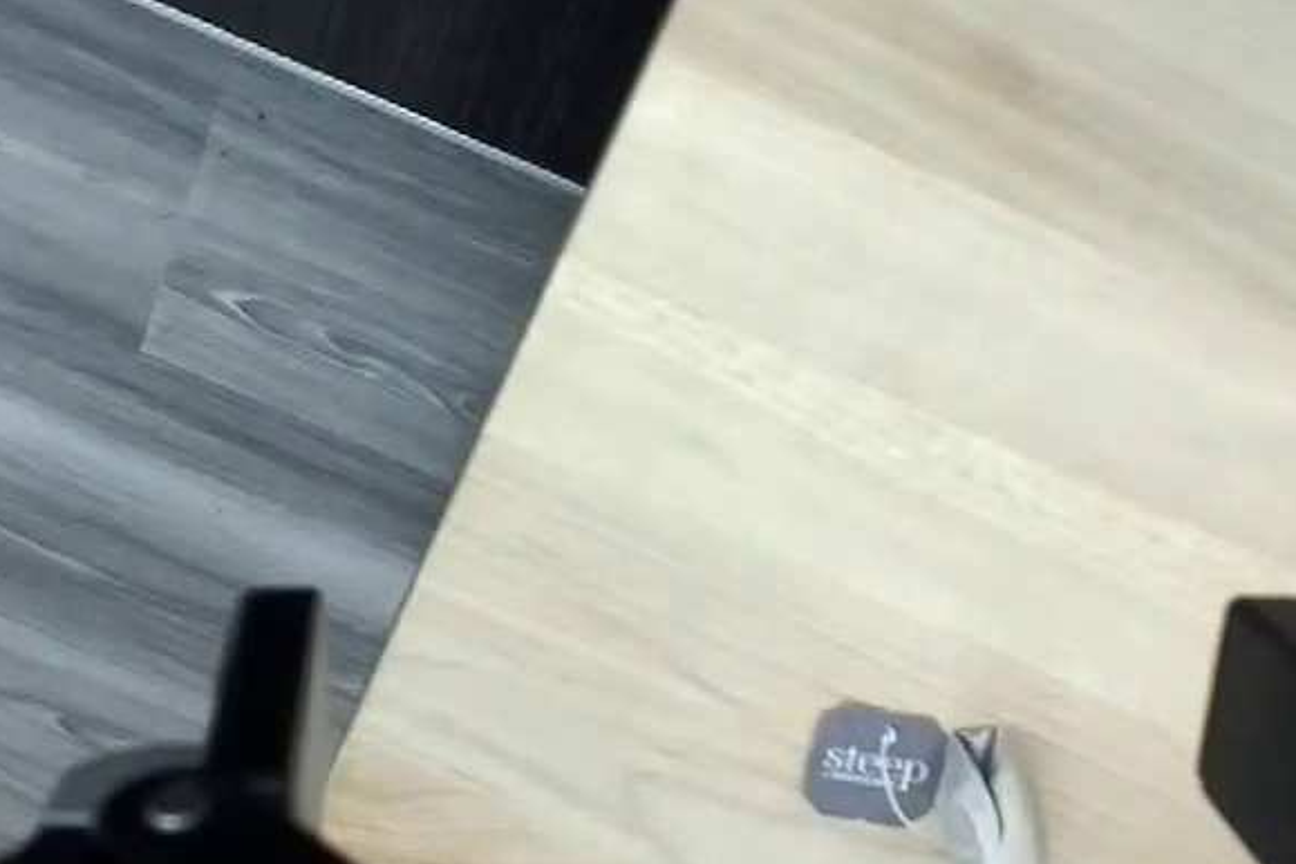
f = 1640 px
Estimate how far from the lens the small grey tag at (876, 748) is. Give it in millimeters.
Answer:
The depth is 348 mm.
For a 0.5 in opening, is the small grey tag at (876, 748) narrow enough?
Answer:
No.
